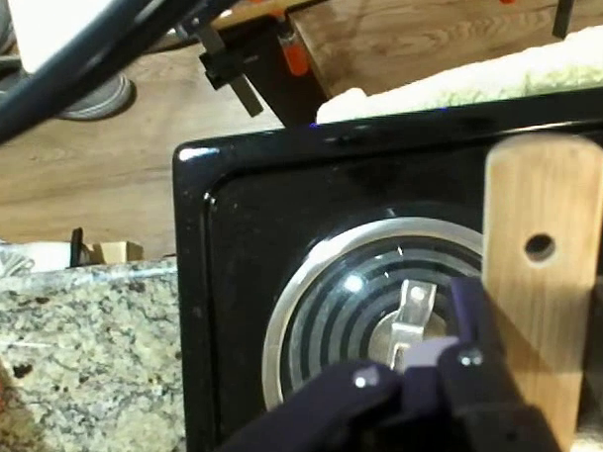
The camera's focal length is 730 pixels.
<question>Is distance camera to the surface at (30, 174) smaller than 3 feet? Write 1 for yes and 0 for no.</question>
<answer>0</answer>
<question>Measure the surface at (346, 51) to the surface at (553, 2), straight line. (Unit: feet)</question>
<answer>1.3 feet</answer>
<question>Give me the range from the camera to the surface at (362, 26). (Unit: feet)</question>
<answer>4.5 feet</answer>
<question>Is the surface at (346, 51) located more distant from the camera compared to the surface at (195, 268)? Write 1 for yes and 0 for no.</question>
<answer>1</answer>
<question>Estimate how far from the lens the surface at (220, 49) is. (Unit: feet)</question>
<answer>2.4 feet</answer>
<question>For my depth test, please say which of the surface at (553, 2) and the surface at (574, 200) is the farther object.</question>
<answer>the surface at (553, 2)</answer>
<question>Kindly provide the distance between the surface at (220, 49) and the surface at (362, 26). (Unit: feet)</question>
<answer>2.4 feet</answer>
